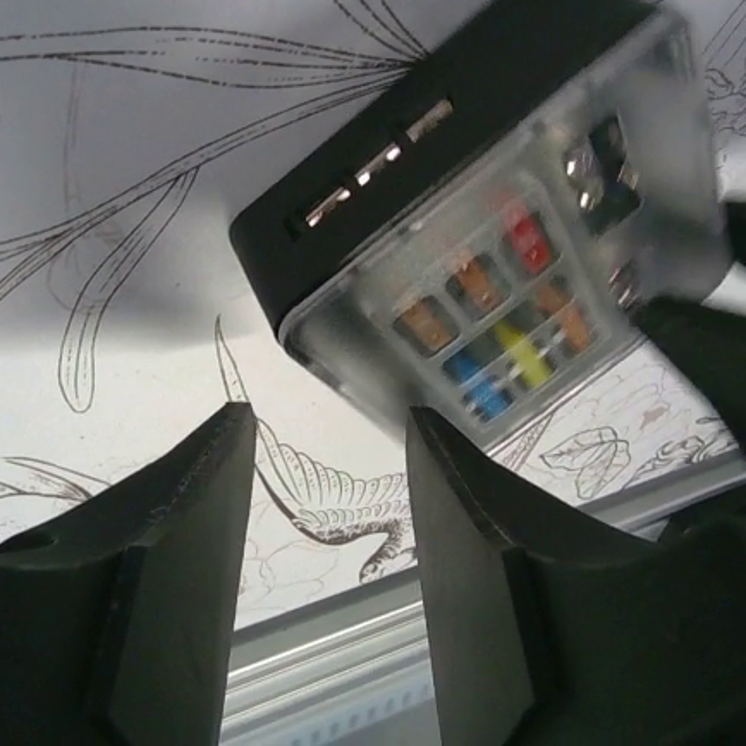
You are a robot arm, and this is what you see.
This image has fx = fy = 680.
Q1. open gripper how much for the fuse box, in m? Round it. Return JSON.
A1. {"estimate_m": 0.09}

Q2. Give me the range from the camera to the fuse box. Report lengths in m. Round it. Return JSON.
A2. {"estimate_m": 0.12}

